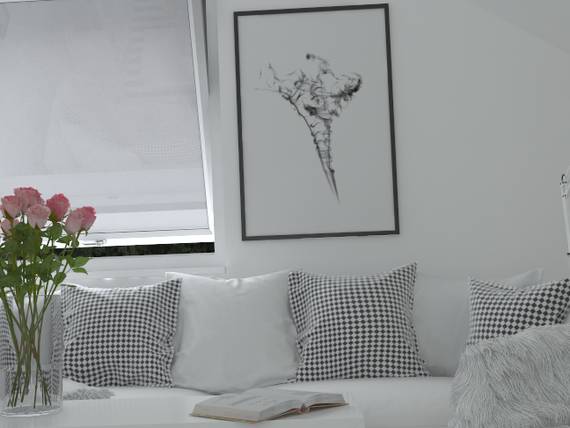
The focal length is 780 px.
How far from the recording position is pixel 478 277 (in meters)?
3.57

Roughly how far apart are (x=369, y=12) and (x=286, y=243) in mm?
1138

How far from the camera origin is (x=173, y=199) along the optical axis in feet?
13.3

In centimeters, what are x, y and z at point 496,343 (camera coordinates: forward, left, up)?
(183, -49, -30)

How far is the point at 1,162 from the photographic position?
13.0 feet

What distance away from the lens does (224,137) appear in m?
3.64

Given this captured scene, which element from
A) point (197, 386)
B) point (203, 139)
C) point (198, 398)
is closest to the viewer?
point (198, 398)

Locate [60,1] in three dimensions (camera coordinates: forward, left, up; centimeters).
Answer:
(363, 104, 99)

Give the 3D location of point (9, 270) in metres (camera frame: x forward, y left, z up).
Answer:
(2.05, 0.74, -0.15)

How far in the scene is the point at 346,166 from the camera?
3612 millimetres

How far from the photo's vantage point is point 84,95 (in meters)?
3.82

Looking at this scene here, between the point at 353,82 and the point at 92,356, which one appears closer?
the point at 92,356

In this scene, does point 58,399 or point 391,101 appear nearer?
point 58,399

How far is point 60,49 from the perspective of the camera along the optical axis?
12.2 ft

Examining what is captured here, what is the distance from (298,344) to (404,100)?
129 centimetres

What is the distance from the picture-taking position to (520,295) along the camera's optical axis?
2.74 metres

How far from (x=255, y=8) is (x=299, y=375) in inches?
69.3

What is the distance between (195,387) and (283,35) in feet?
5.56

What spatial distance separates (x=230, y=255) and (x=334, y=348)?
848 millimetres

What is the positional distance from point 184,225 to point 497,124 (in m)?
1.65

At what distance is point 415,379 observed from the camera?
282cm

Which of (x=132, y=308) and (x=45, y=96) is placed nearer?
(x=132, y=308)

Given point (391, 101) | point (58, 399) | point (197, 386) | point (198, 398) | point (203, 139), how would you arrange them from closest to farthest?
point (58, 399) < point (198, 398) < point (197, 386) < point (391, 101) < point (203, 139)
